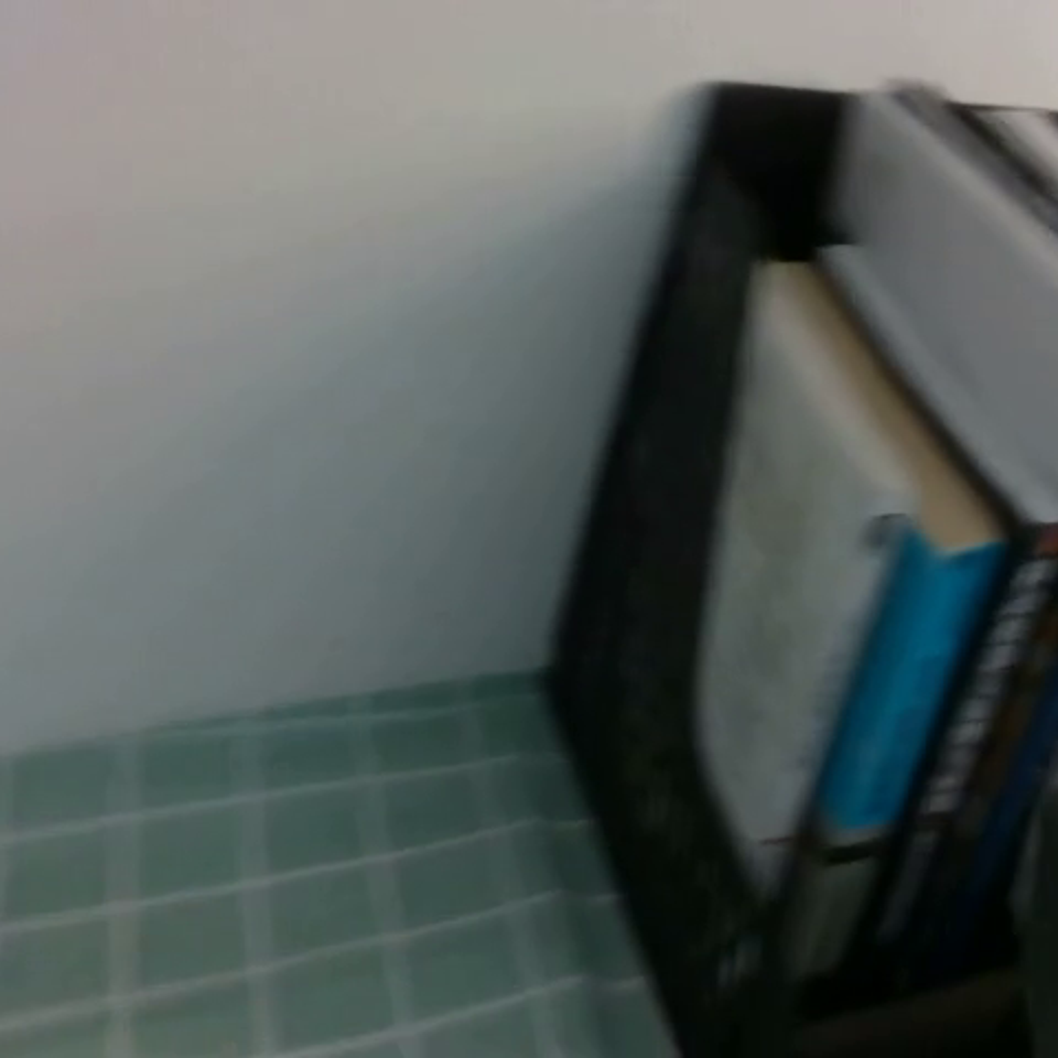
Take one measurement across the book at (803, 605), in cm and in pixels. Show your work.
Real size ≈ 18.7 cm
Edges: (761, 888), (845, 330)
Apparent size = √((845 − 761)² + (888 − 330)²) = 564 px
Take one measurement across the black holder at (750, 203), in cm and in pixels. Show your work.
Real size ≈ 35.1 cm
Edges: (665, 1004), (716, 86)
Apparent size = √((716 − 665)² + (1004 − 86)²) = 919 px
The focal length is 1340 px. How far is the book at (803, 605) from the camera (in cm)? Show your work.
Distance = focal length × real size / apparent size = 1340 × 18.7 / 564 = 44.4 cm
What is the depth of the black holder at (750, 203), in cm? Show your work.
Distance = focal length × real size / apparent size = 1340 × 35.1 / 919 = 51.2 cm
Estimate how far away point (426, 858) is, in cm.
55.6
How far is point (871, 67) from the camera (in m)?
0.506
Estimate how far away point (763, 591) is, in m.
0.450
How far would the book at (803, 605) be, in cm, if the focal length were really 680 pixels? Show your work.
Distance = focal length × real size / apparent size = 680 × 18.7 / 564 = 22.5 cm
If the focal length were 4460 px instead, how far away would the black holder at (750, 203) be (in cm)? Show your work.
Distance = focal length × real size / apparent size = 4460 × 35.1 / 919 = 170.3 cm
